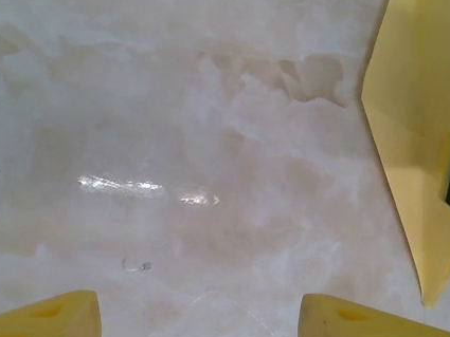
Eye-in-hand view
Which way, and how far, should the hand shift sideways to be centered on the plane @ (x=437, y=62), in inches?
Right 5.4 inches.
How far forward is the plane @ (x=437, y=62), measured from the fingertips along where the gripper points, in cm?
Approx. 17.2 centimeters.
